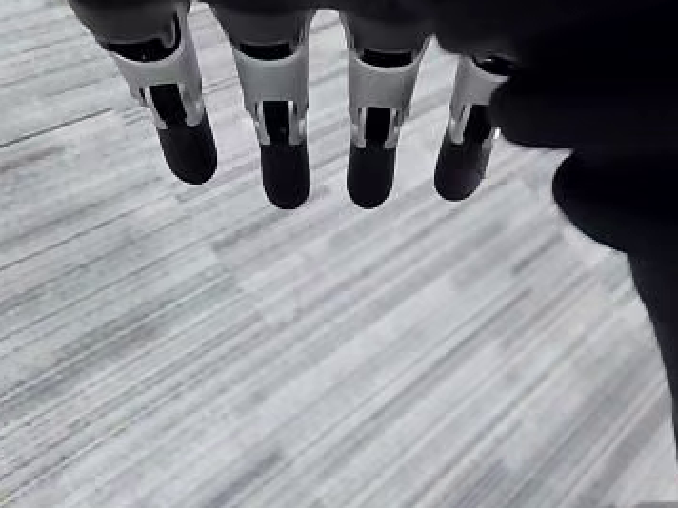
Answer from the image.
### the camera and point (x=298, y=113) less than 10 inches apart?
yes

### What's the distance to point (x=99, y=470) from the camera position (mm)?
The distance from the camera to point (x=99, y=470) is 535 millimeters.

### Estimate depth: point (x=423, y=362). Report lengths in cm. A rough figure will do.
The camera is separated from point (x=423, y=362) by 66 centimeters.

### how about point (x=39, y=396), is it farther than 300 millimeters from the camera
yes

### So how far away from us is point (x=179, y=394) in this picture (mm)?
The distance from the camera to point (x=179, y=394) is 575 millimeters.

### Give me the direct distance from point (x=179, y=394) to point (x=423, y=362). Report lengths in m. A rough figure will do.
distance from point (x=179, y=394) to point (x=423, y=362) is roughly 0.27 meters

